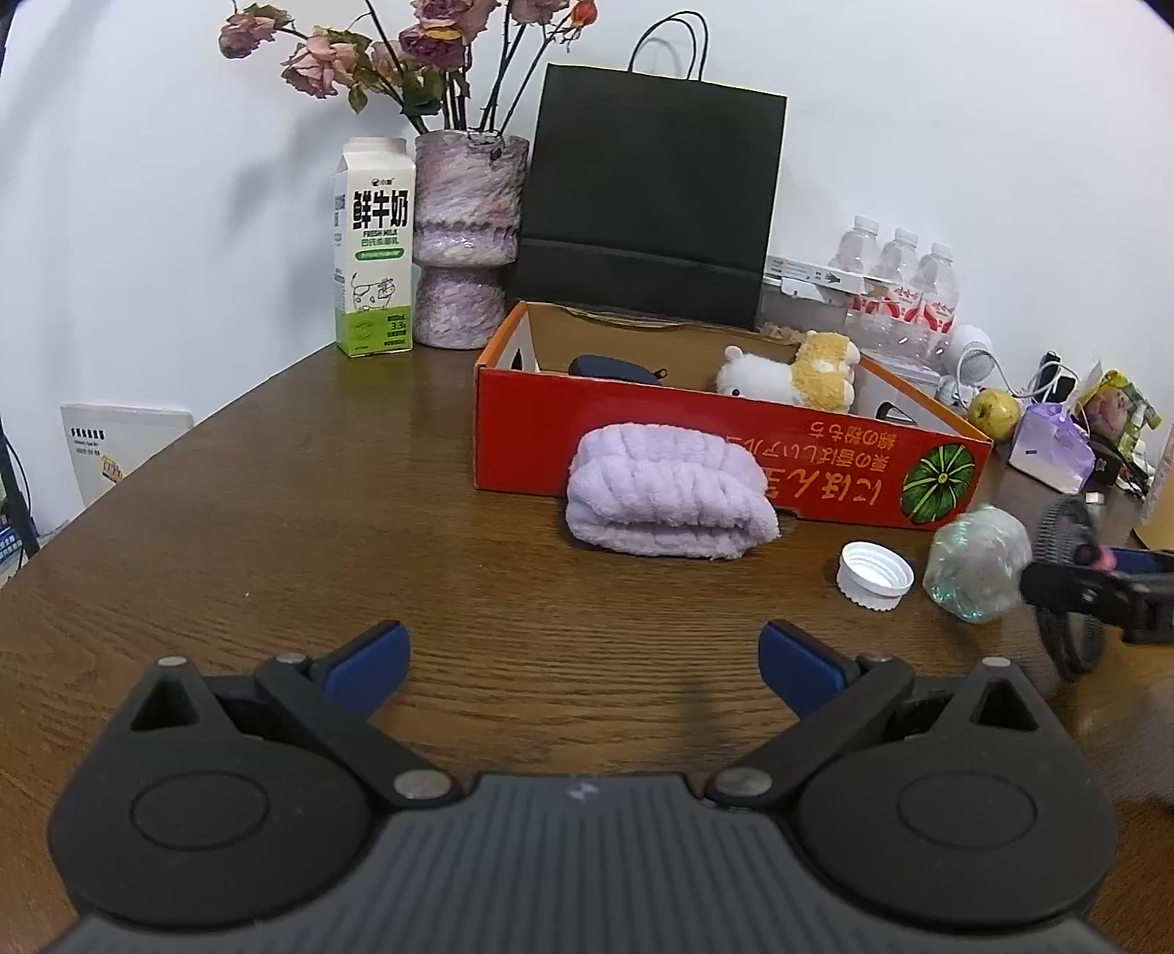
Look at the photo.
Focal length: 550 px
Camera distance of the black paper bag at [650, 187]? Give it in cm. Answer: 49.2 centimetres
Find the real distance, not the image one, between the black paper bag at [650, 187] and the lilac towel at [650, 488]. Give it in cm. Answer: 39.6 centimetres
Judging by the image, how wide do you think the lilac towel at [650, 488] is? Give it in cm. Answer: 6.2 centimetres
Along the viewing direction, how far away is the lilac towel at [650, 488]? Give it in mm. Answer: 241 millimetres
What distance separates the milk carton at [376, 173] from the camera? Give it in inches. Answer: 17.5 inches
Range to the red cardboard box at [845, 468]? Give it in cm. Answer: 29.3 centimetres
